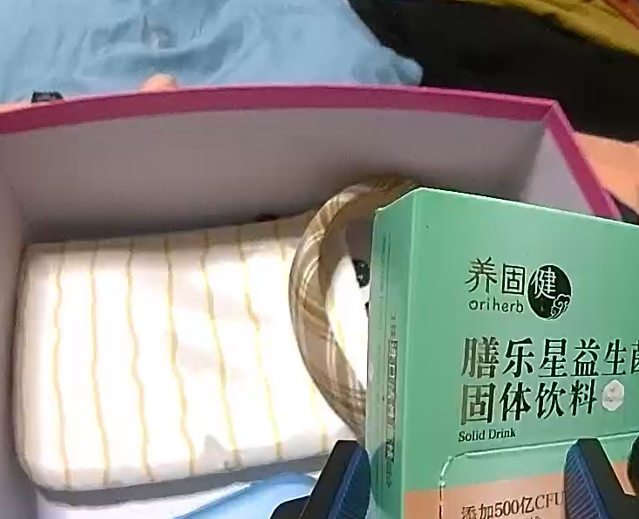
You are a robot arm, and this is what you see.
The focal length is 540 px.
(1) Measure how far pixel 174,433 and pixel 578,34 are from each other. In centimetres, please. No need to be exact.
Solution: Around 77 centimetres, point to point.
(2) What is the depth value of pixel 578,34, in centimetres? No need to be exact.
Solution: Maybe 70 centimetres.
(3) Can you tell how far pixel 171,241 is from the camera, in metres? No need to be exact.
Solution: Estimated at 0.29 metres.
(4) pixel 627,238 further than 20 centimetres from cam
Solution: No.
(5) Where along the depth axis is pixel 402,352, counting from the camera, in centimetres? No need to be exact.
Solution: Pixel 402,352 sits about 10 centimetres away.
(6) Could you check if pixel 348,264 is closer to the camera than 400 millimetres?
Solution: Yes.
